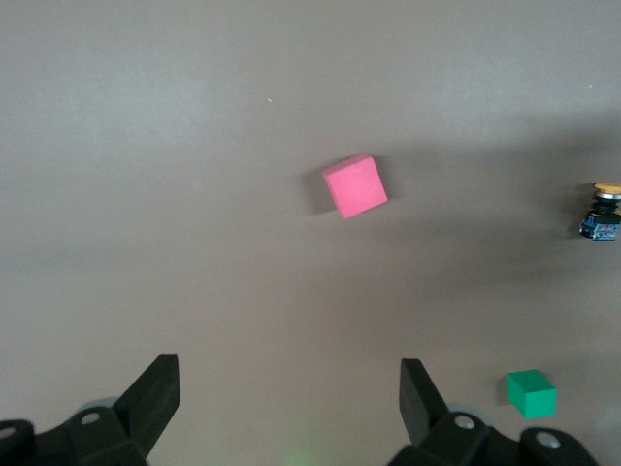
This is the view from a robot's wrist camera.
Estimate the depth separation of the spot at (x=19, y=342) relative to the spot at (x=555, y=433). (Unit: mm) Return JSON.
Answer:
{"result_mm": 460}
Give the depth of the spot at (x=85, y=388) relative to the camera. (Unit: mm) Return JSON.
Answer:
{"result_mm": 586}
I'd like the distance from the camera to the spot at (x=239, y=313). (Unit: mm) Return JSON.
Answer:
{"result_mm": 566}
What's the depth to the spot at (x=573, y=422)? (Unit: mm) Return JSON.
Answer:
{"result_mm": 668}
